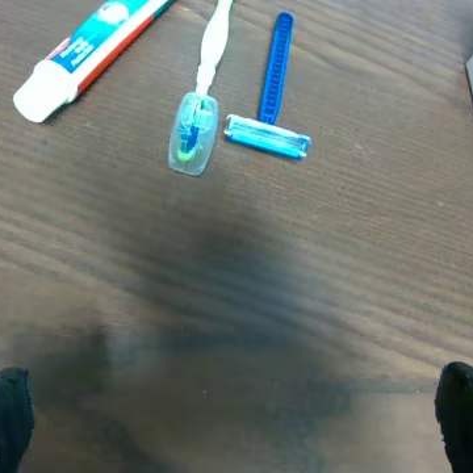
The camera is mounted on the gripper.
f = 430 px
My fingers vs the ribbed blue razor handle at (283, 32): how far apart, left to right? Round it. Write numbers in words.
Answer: Right: four centimetres
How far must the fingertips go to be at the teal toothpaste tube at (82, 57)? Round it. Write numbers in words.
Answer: Eighteen centimetres
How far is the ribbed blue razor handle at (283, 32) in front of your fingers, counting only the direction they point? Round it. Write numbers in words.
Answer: Twenty-two centimetres
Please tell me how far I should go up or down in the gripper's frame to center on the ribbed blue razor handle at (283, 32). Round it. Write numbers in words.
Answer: Up: seven centimetres
